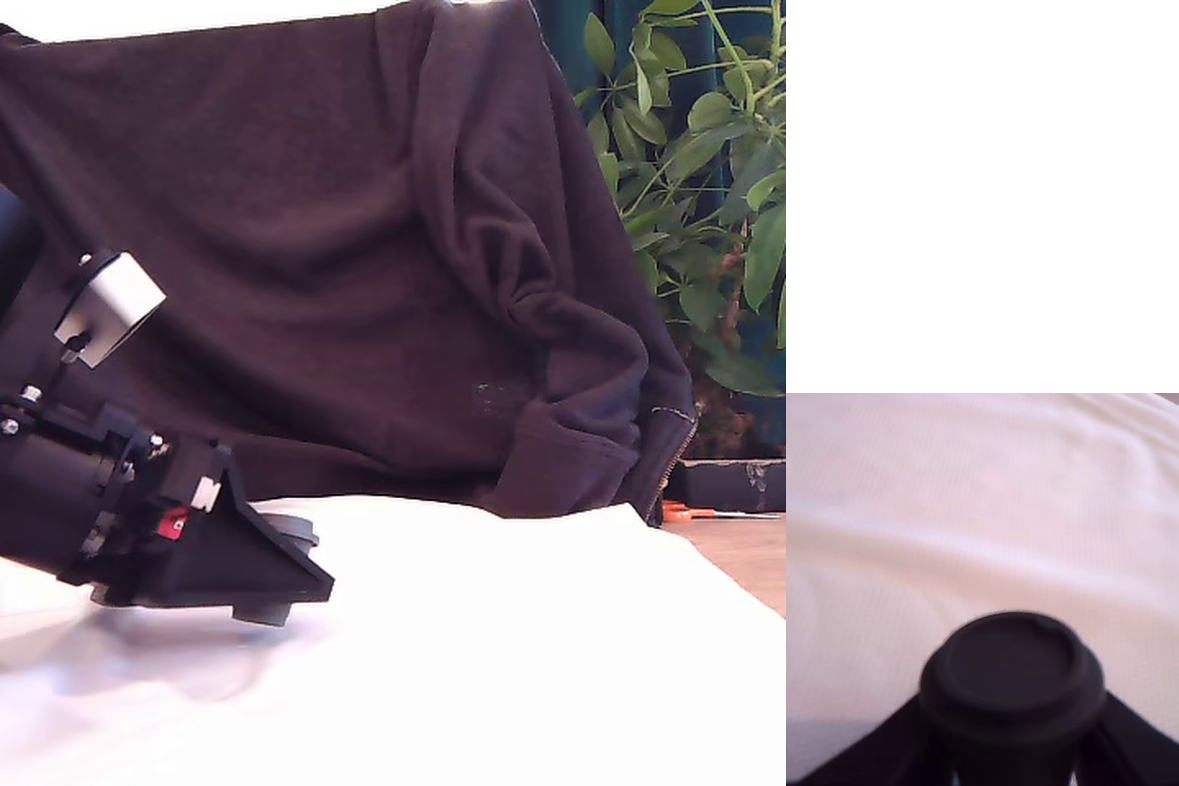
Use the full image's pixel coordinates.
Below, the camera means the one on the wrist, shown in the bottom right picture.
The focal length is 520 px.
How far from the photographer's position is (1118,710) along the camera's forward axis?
0.344 feet

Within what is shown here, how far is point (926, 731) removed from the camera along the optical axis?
0.099 m

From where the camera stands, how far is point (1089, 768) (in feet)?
0.343

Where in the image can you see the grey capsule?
(1012, 689)

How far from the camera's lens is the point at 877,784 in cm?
8.1

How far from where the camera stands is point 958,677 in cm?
8.7
